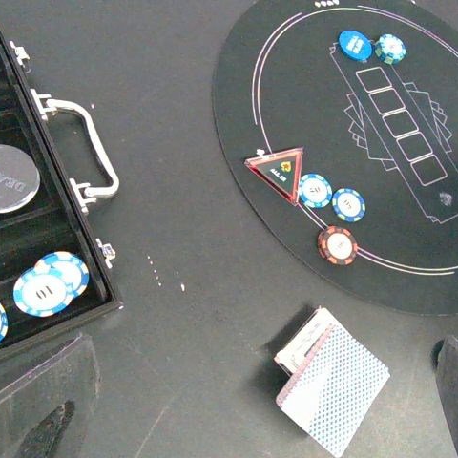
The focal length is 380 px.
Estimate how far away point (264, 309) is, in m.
0.355
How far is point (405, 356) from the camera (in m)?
0.380
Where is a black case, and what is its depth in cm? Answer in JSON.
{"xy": [0, 245], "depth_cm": 29.7}
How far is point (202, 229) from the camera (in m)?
0.365
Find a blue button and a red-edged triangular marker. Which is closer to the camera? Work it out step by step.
Blue button: at (356, 47), depth ≈ 50.1 cm
Red-edged triangular marker: at (280, 167), depth ≈ 40.5 cm
Compare the depths: 40.5 < 50.1
Answer: red-edged triangular marker
